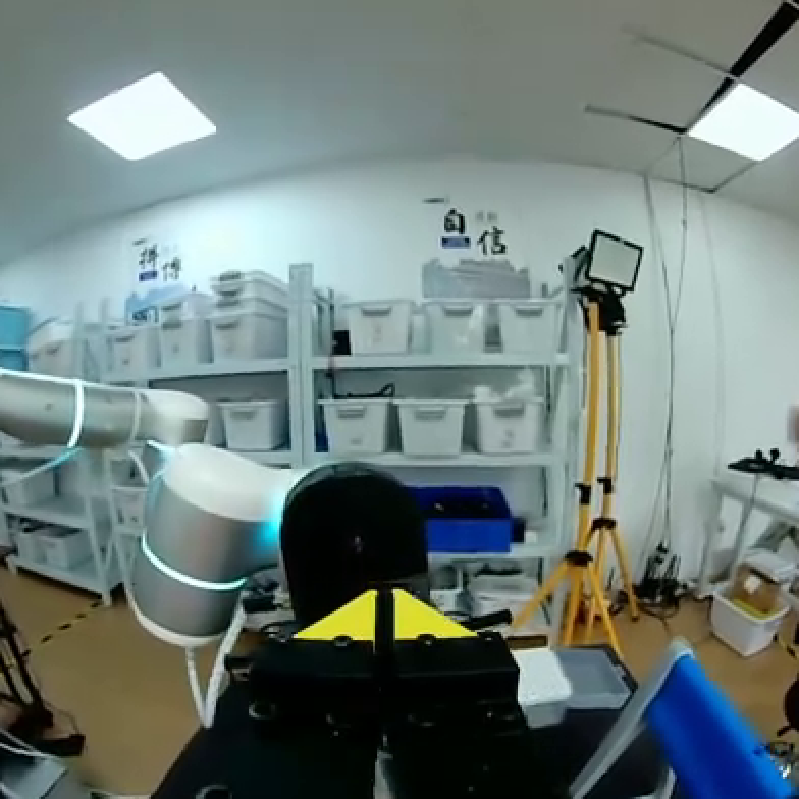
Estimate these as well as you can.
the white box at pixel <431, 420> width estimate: 0.25 m
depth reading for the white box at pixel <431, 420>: 1.72 m
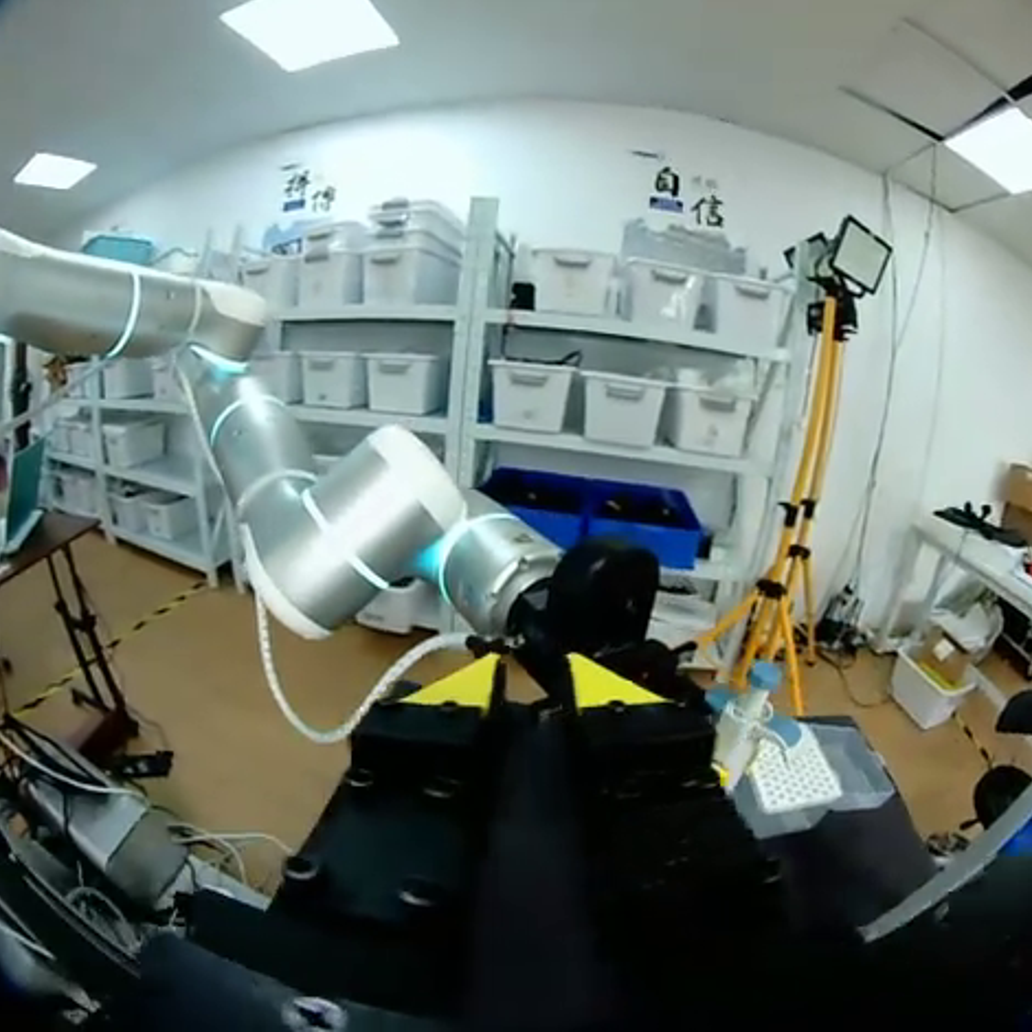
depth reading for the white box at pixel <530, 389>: 1.54 m
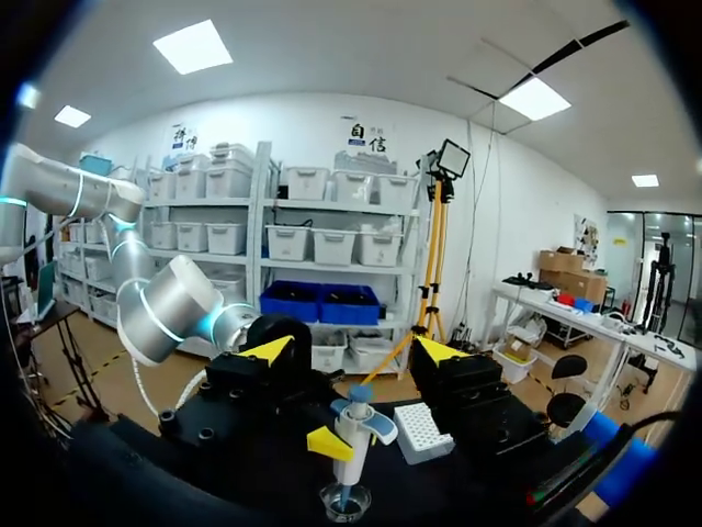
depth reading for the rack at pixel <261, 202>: 1.47 m
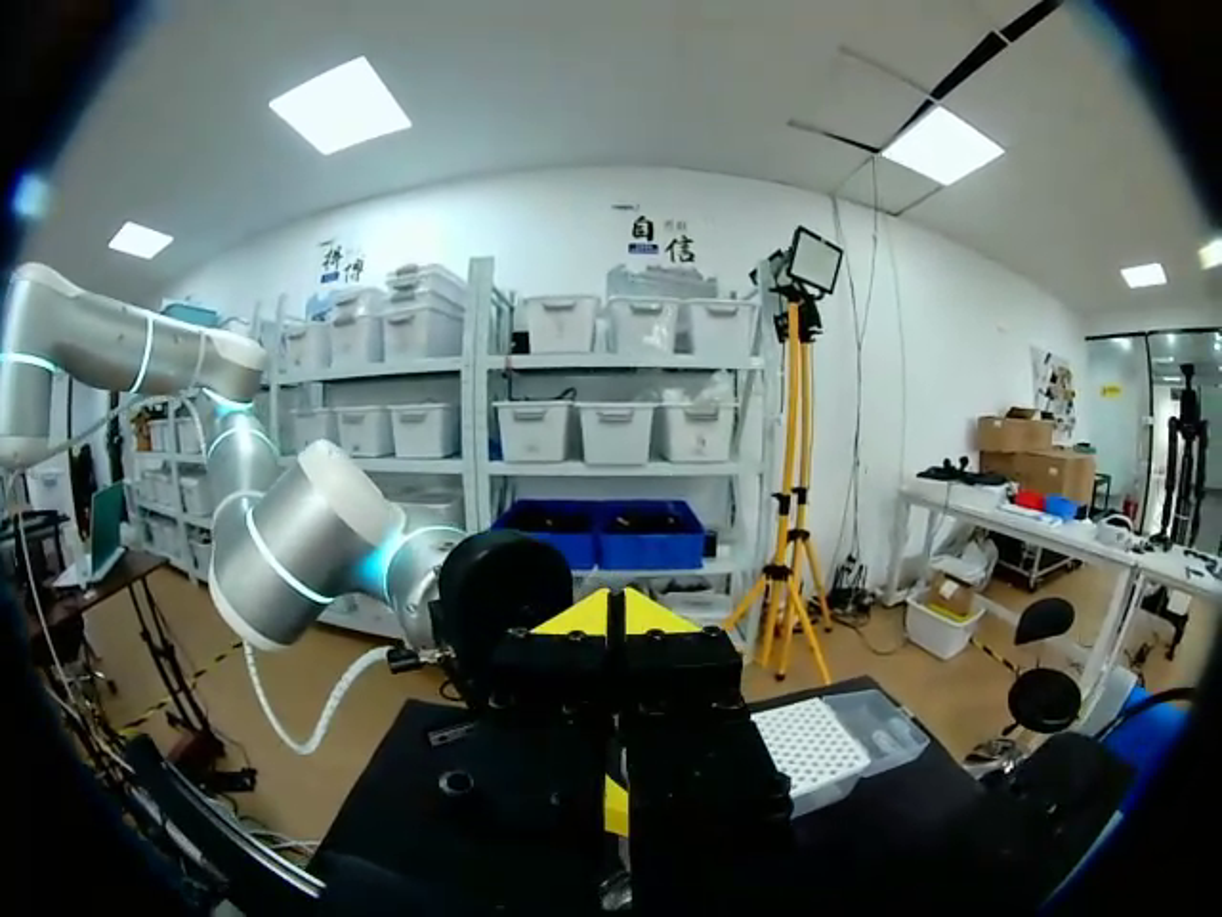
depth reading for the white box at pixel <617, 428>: 1.47 m
